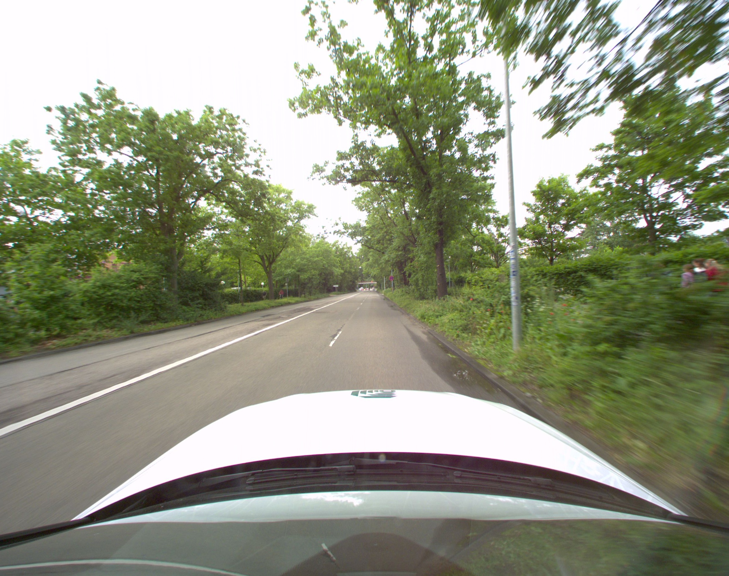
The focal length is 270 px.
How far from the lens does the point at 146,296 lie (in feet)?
44.3

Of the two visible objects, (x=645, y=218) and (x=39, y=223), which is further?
(x=39, y=223)

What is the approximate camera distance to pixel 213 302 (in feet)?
61.9

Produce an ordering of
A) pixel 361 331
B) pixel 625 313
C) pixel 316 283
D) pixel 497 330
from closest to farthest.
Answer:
pixel 625 313 → pixel 497 330 → pixel 361 331 → pixel 316 283

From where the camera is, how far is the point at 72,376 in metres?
5.38

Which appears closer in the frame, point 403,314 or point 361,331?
point 361,331

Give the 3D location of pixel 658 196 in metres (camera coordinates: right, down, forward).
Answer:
(13.10, -4.02, 12.36)

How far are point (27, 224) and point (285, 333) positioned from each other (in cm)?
1932

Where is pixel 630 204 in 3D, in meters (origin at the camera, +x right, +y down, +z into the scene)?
(12.35, -3.81, 12.88)

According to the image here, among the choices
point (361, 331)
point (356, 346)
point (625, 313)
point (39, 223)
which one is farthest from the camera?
point (39, 223)

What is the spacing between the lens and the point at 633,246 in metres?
15.0

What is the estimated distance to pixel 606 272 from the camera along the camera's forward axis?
12.6 metres

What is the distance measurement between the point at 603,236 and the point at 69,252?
296ft

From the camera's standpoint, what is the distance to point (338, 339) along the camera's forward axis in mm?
8063

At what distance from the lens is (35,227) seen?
1554 cm

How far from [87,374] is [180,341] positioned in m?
3.67

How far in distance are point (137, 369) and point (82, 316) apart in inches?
312

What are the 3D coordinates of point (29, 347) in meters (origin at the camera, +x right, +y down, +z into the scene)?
(-10.58, 1.88, 8.47)

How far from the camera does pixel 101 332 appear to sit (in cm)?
1085

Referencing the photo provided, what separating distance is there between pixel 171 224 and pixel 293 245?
67.3ft

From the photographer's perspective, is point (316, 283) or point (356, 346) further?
point (316, 283)

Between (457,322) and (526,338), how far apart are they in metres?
2.03

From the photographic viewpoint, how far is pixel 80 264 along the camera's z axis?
16.4 m
